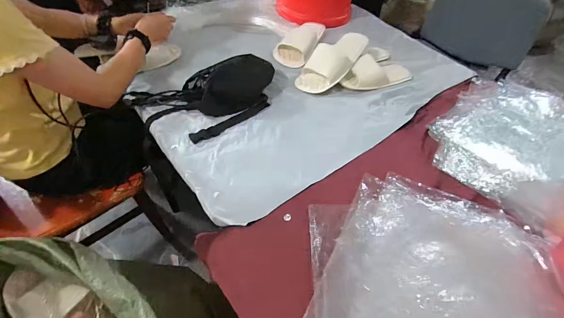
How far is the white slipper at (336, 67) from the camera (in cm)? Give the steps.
Opposite edges: (352, 32), (308, 93)
Actual size parallel to the image plane ≈ 21.7 cm
Apparent size = sqrt((352 - 308)^2 + (93 - 32)^2) = 75 px
Focal length ≈ 290 px
Distance from the camera = focal length * actual size / apparent size = 290 * 21.7 / 75 = 83.9 cm
